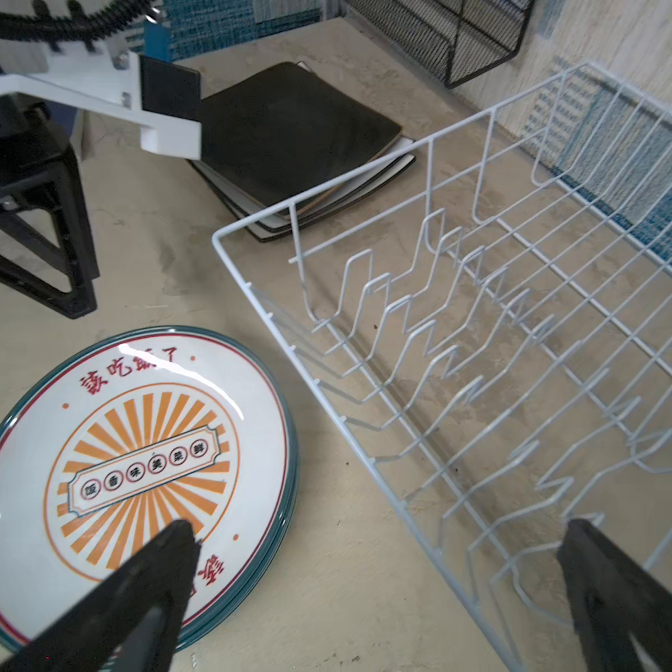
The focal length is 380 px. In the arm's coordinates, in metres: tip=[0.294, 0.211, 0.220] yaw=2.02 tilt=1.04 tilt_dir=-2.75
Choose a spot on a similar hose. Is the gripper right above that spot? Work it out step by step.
Similar hose: at (10, 26)
Where the gripper would land: (349, 575)
Gap right in the image ≈ -0.161 m
Gap up in the image ≈ 0.186 m
Image right, in the arm's axes = (cos(yaw), sin(yaw)) = (cos(2.02), sin(2.02)) = (-0.434, 0.901)
Image up, in the arm's axes = (-sin(yaw), cos(yaw)) = (-0.901, -0.434)
Move = gap right × image right + gap up × image up = -0.161 × (-0.434, 0.901) + 0.186 × (-0.901, -0.434) = (-0.098, -0.226) m
New position = tip + move = (0.294, 0.211) + (-0.098, -0.226) = (0.196, -0.015) m
Distance to move = √((-0.098)² + (-0.226)²) = 0.246 m
Lined up (within 0.02 m)? 0.246 ≥ 0.02, so no
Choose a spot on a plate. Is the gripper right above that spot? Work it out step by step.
Plate: at (152, 435)
Where the gripper would land: (349, 575)
Gap right in the image ≈ -0.150 m
Gap up in the image ≈ 0.085 m
Image right, in the arm's axes = (cos(yaw), sin(yaw)) = (cos(2.02), sin(2.02)) = (-0.434, 0.901)
Image up, in the arm's axes = (-sin(yaw), cos(yaw)) = (-0.901, -0.434)
Move = gap right × image right + gap up × image up = -0.150 × (-0.434, 0.901) + 0.085 × (-0.901, -0.434) = (-0.011, -0.172) m
New position = tip + move = (0.294, 0.211) + (-0.011, -0.172) = (0.283, 0.039) m
Distance to move = √((-0.011)² + (-0.172)²) = 0.172 m
Lined up (within 0.02 m)? 0.172 ≥ 0.02, so no
